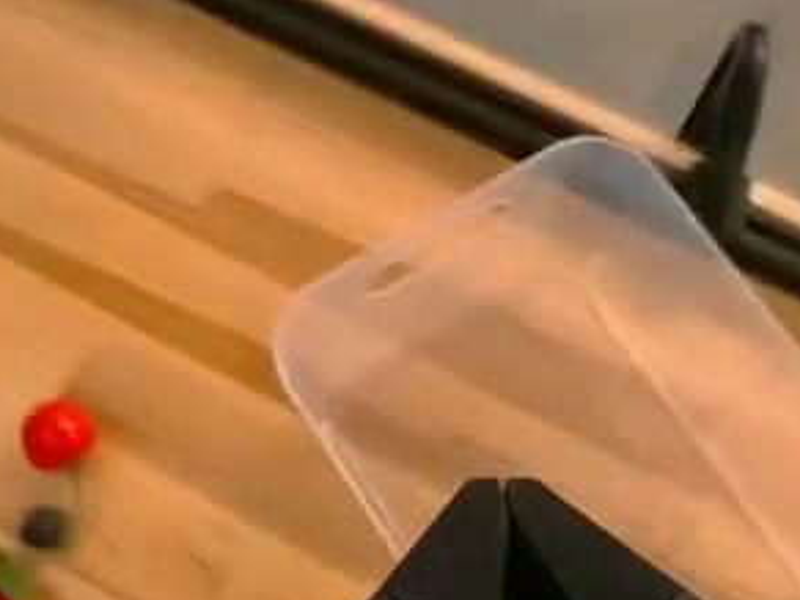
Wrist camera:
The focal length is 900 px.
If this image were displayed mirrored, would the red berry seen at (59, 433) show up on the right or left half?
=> Right
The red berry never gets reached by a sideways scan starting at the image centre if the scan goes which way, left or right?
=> Right
